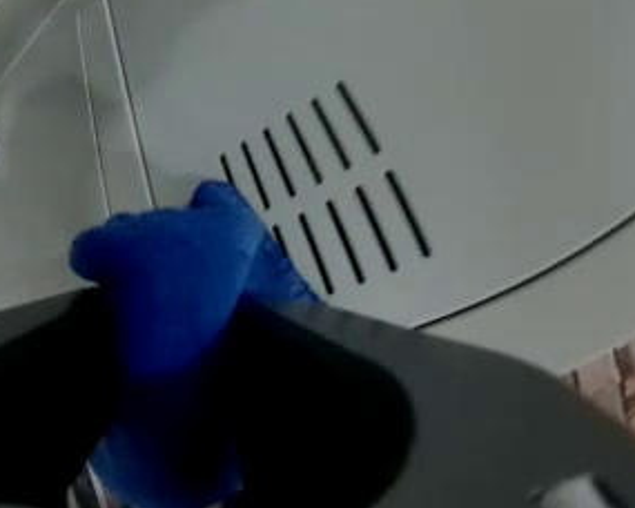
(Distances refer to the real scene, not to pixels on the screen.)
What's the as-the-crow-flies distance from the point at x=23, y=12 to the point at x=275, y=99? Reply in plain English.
Measured in 3D, the distance from the point at x=23, y=12 to the point at x=275, y=99 is 326 millimetres.
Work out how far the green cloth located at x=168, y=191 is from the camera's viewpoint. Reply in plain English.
The camera can't see the green cloth from here.
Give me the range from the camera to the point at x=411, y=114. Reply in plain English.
In this image, the depth of the point at x=411, y=114 is roughly 110 millimetres.
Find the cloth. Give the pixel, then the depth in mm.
x=177, y=299, 82 millimetres
